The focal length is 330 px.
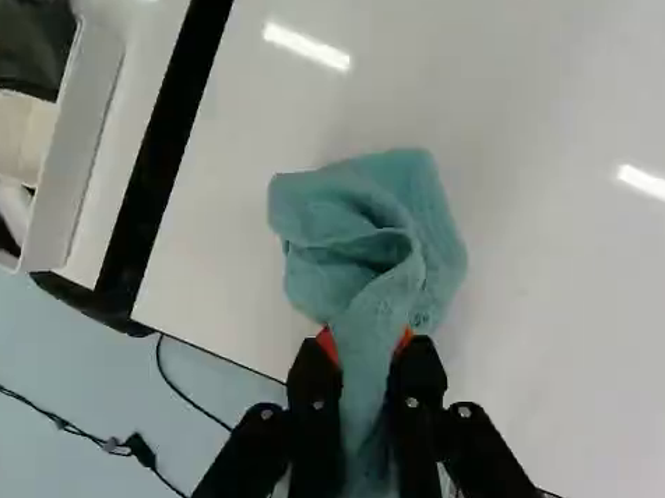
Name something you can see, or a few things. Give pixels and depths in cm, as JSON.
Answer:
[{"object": "towel", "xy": [369, 233], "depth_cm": 16.0}]

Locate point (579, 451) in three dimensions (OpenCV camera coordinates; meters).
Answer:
(0.195, 0.161, 0.237)

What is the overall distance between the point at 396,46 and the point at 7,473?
1.976 metres

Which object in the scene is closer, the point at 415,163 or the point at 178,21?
the point at 415,163

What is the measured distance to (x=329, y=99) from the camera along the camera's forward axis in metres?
0.272

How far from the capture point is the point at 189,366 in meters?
1.154

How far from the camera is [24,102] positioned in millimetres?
366

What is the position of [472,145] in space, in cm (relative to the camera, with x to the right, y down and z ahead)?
(10.8, -8.0, 25.2)

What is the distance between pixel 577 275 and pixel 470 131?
138 millimetres

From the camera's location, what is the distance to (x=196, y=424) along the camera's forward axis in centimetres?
115.6

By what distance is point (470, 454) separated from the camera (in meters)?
0.103

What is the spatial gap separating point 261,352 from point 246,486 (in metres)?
0.185

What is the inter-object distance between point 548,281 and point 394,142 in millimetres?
160

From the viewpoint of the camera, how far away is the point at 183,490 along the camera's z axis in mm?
1173

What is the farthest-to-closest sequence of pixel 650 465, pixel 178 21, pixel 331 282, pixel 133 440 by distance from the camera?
pixel 133 440 > pixel 178 21 > pixel 650 465 > pixel 331 282

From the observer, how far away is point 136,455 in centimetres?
120.1

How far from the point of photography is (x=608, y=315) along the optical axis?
233 millimetres

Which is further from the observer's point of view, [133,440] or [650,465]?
[133,440]
